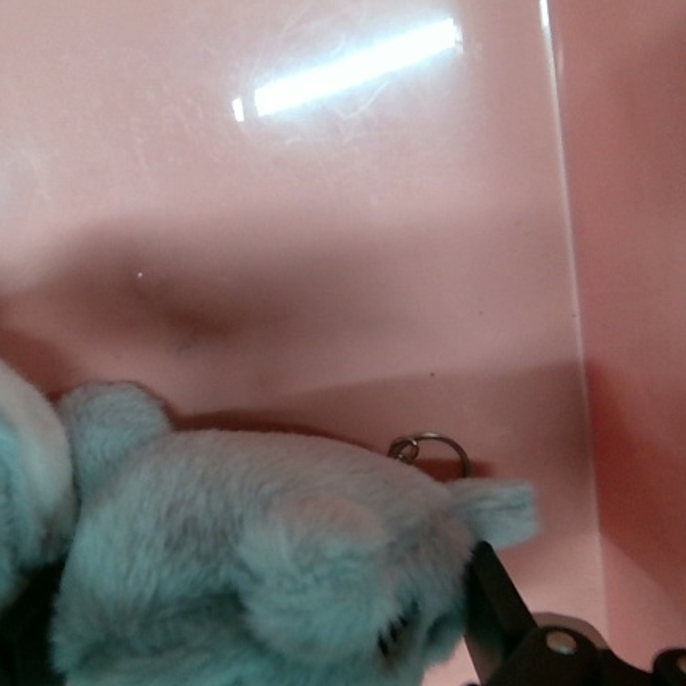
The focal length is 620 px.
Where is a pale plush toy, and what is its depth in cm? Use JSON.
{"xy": [252, 571], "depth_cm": 11.4}
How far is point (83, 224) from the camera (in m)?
0.159
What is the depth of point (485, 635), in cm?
12.3
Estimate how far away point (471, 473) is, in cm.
17.3
